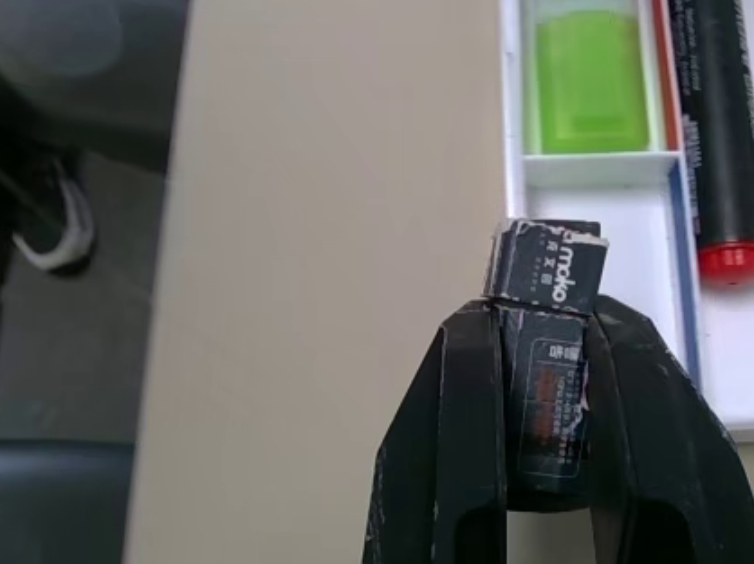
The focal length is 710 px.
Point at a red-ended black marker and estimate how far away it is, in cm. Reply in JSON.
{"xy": [708, 38], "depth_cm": 16.6}
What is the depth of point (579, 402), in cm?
10.8
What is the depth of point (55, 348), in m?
0.92
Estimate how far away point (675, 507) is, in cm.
7.8
